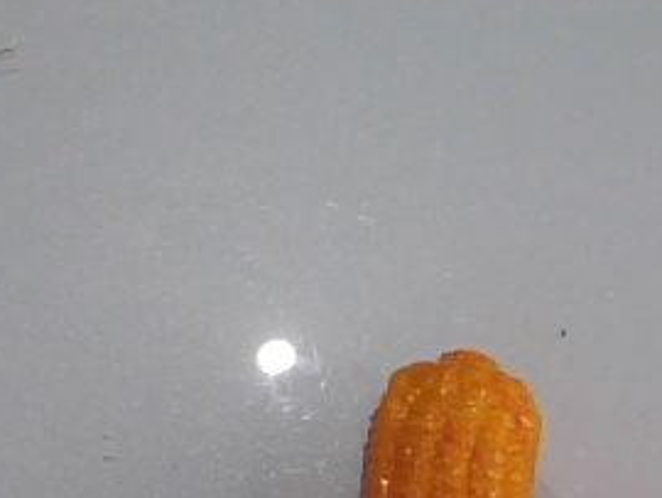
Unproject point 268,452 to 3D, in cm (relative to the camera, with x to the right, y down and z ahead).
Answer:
(-1.8, 6.0, 35.4)

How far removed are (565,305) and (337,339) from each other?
0.072 m

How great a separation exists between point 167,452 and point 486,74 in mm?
173

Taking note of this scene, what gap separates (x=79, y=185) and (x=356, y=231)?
3.83 inches

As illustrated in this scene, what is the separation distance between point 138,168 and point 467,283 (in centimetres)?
12.3

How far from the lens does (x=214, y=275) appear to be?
394 mm

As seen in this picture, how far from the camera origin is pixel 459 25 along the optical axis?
1.457 ft

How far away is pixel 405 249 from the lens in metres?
0.390

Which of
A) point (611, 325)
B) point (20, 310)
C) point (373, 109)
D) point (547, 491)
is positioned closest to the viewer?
point (547, 491)

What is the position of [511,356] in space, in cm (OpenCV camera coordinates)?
(5.4, 3.2, 36.1)

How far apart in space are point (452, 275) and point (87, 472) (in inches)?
4.93

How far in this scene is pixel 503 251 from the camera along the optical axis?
0.384 metres

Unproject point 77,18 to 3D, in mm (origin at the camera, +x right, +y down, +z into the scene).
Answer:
(-92, -84, 471)

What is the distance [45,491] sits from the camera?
35.7cm

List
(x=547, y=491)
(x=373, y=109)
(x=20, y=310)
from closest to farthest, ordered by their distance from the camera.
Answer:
(x=547, y=491) < (x=20, y=310) < (x=373, y=109)

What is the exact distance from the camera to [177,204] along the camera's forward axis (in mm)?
413

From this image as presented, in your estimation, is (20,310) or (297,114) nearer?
(20,310)

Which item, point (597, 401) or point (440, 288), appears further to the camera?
point (440, 288)

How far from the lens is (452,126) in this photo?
417 millimetres

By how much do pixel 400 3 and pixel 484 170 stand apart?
0.277 ft

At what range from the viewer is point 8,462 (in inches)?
14.35

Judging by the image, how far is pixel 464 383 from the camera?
312mm

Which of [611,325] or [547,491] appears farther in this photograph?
[611,325]
